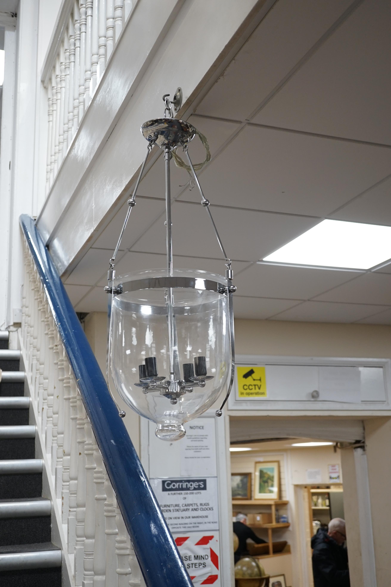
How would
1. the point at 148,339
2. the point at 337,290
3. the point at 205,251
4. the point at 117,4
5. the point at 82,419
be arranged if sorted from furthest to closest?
the point at 337,290, the point at 205,251, the point at 117,4, the point at 82,419, the point at 148,339

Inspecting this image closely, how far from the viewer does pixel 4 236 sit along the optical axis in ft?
13.9

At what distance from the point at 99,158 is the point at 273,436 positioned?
270 cm

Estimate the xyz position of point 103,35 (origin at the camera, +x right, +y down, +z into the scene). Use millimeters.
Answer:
(-415, -1158, 2590)

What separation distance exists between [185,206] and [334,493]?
23.5ft

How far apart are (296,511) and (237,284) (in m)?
6.63

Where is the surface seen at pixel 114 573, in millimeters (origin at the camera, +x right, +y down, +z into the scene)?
(-224, 776, 1603)

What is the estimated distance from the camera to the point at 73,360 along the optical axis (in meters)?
2.05

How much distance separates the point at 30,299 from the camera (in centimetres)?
336

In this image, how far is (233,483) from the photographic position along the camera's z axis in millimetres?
9812

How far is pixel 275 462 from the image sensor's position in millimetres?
9180

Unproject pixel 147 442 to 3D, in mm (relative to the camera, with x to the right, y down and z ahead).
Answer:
(-309, 964, 3729)

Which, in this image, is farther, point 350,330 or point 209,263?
point 350,330

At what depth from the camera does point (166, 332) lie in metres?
1.25

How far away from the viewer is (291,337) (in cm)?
425

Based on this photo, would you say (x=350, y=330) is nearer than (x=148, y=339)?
No

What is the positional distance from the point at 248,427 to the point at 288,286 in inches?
55.6

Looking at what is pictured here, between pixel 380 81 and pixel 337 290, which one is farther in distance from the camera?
pixel 337 290

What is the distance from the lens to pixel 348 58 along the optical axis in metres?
1.44

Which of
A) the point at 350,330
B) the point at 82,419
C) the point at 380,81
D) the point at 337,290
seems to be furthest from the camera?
the point at 350,330

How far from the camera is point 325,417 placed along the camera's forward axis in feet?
14.0

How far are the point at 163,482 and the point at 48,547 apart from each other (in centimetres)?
168

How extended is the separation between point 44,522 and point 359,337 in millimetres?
2873
